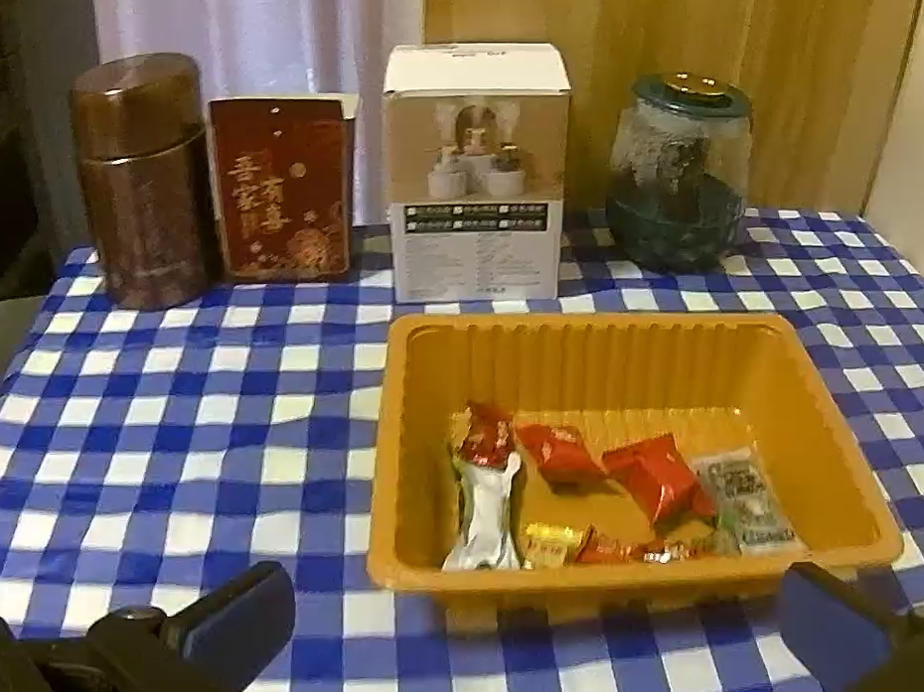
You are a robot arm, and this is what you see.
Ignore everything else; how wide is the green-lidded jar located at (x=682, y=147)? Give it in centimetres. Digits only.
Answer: 11.7
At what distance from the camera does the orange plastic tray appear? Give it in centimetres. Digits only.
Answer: 50.7
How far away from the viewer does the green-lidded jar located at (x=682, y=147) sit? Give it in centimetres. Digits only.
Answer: 57.1
